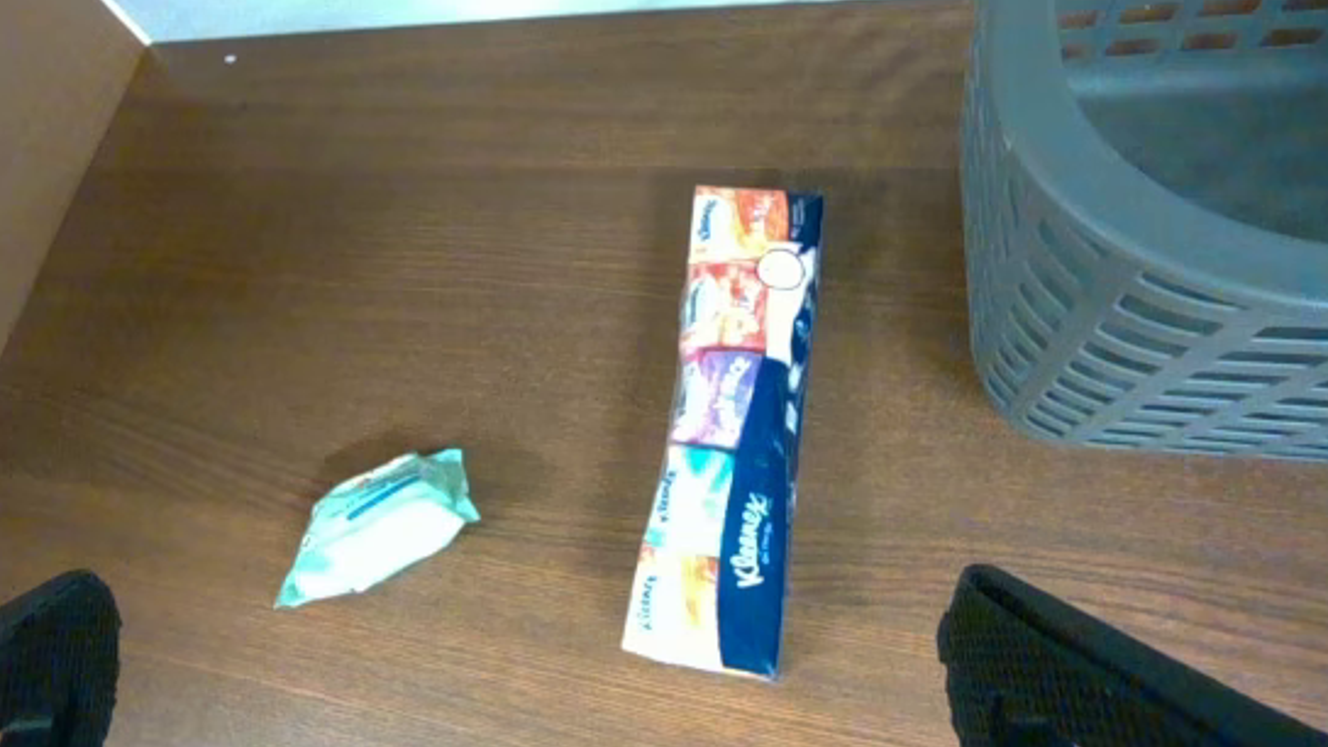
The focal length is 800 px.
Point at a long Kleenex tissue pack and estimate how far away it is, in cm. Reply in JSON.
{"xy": [709, 596], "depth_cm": 38.2}
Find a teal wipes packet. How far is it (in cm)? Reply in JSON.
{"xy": [394, 513], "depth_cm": 44.9}
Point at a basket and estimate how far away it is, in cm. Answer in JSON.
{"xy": [1153, 115], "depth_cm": 44.6}
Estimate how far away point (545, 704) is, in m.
0.43
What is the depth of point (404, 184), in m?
0.61
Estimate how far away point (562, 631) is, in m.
0.45
